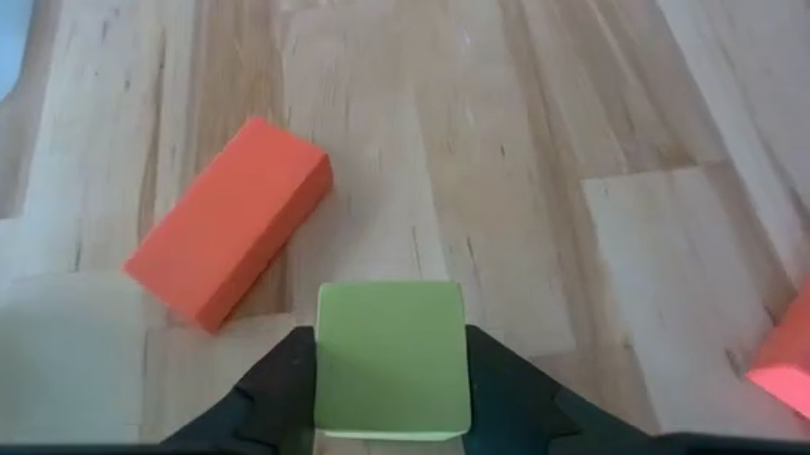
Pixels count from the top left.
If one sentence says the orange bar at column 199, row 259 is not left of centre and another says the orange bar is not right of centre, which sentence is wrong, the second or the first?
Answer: the first
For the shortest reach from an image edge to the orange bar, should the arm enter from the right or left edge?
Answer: left
